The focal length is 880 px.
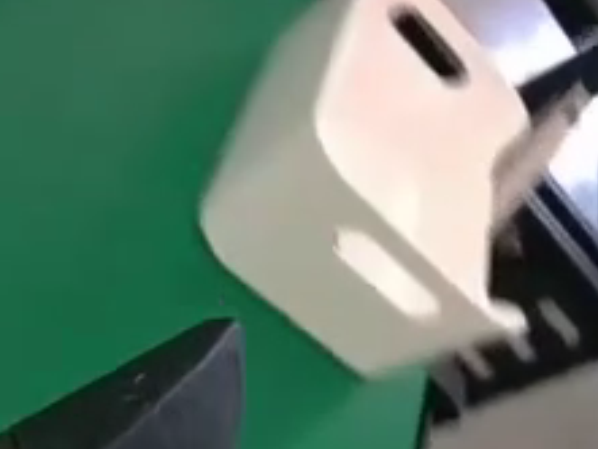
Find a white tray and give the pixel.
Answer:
(380, 169)

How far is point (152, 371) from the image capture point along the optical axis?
0.09 metres

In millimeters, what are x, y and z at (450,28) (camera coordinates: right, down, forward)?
(90, -115, 507)

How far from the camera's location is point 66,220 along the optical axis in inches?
13.42

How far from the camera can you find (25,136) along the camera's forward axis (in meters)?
0.34

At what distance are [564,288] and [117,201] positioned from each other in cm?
41.1

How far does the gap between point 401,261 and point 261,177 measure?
6.6 cm

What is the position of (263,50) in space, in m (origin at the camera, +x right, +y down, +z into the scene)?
(-0.018, -0.097, 0.492)

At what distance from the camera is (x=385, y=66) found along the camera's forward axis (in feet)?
1.55

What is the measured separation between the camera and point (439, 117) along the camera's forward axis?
1.576 ft

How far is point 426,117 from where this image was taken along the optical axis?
47.4 cm

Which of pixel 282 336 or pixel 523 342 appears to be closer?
pixel 282 336

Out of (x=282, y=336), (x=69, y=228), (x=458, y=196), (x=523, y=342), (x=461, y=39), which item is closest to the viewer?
(x=69, y=228)

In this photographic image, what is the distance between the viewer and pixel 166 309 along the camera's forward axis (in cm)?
35.7

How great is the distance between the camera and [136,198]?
1.219 ft

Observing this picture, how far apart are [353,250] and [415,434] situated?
0.13m

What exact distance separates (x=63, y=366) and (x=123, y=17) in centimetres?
17.7

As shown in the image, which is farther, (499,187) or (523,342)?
(523,342)
